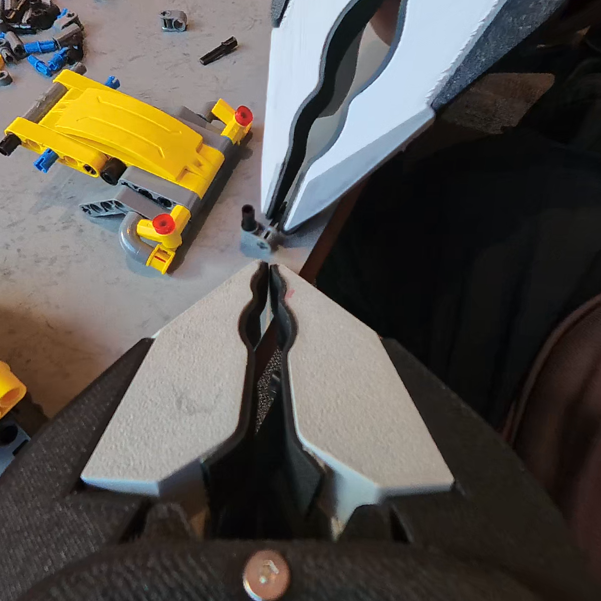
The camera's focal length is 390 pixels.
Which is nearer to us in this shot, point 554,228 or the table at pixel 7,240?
The table at pixel 7,240
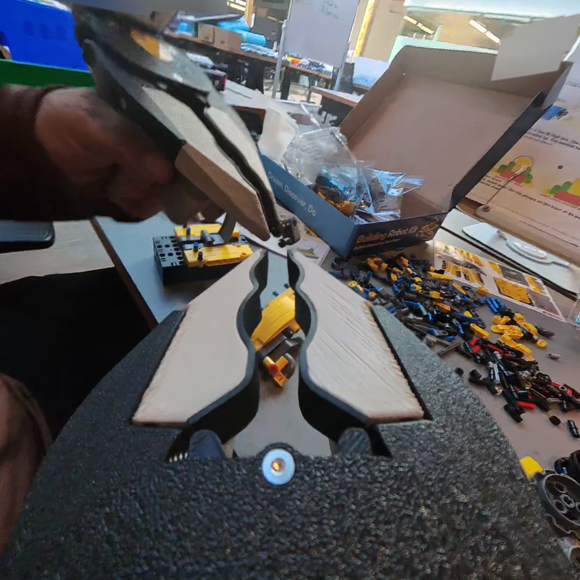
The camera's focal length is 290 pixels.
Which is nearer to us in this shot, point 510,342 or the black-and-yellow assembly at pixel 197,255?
The black-and-yellow assembly at pixel 197,255
